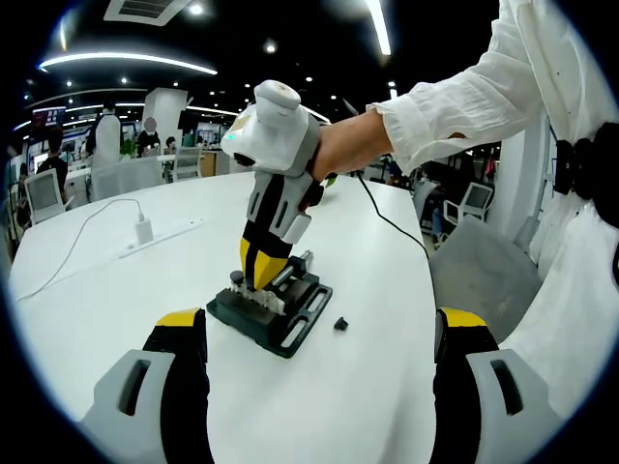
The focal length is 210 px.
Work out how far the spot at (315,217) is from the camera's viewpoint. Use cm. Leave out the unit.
67.3

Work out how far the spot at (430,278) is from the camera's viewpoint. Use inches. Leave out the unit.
15.7

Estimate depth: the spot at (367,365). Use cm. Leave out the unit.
19.7

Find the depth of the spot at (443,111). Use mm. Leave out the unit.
156

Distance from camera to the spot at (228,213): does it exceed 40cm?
yes

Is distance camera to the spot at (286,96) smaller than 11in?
yes

